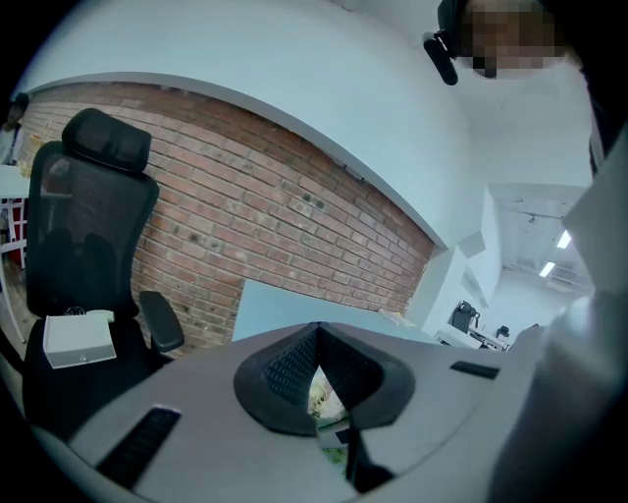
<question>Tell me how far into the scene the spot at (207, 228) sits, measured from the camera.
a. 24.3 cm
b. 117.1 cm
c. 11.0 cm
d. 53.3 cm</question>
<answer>d.</answer>
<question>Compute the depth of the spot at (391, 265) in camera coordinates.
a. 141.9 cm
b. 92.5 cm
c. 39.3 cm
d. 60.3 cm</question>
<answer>b.</answer>
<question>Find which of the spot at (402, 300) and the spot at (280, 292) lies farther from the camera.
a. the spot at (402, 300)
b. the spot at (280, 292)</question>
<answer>a.</answer>
